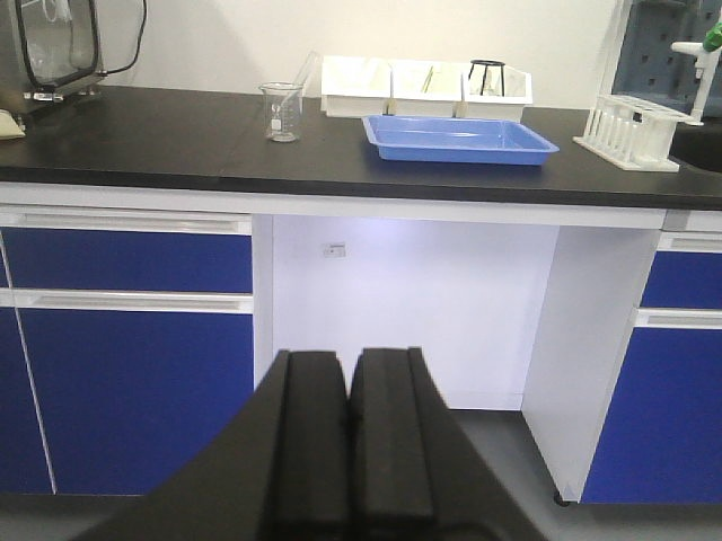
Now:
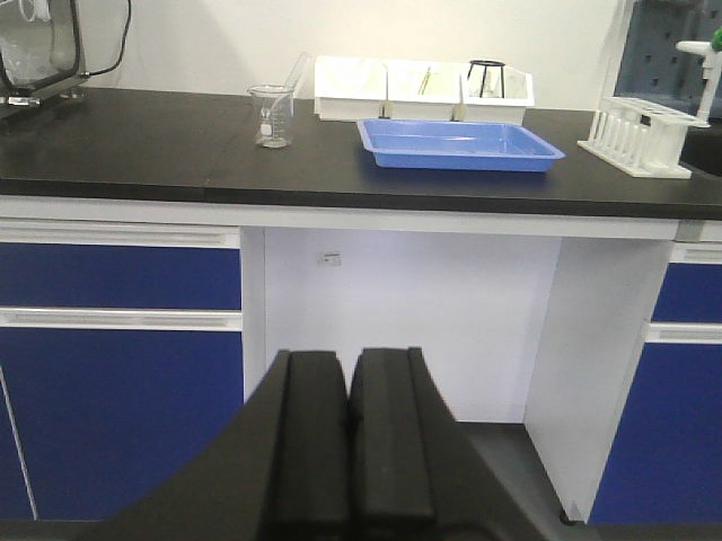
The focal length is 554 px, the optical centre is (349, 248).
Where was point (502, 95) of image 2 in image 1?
[502, 93]
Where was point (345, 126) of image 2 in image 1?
[351, 122]
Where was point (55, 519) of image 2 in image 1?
[74, 493]
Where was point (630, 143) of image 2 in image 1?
[621, 139]
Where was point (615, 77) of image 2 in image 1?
[612, 76]
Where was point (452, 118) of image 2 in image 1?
[454, 115]
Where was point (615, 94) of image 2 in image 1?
[612, 92]
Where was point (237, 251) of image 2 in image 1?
[249, 238]
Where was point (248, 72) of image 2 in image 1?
[258, 71]
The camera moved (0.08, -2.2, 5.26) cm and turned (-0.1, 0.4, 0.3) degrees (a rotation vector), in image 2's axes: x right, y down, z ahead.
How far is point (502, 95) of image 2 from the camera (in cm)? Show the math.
Same point in image 1: (502, 93)
Lens distortion: small
Without the rotation = (502, 93) rotated by (0.1, -0.4, -0.3) degrees = (497, 91)
Shift in x = 497 - 502 = -5 px, too small to triangulate
Estimated depth ≈ 130.4 cm
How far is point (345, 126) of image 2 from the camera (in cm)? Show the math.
Same point in image 1: (351, 122)
Lens distortion: small
Without the rotation = (351, 122) rotated by (0.1, -0.4, -0.3) degrees = (346, 121)
Shift in y = 121 - 126 = -5 px, too small to triangulate
Estimated depth ≈ 116.4 cm
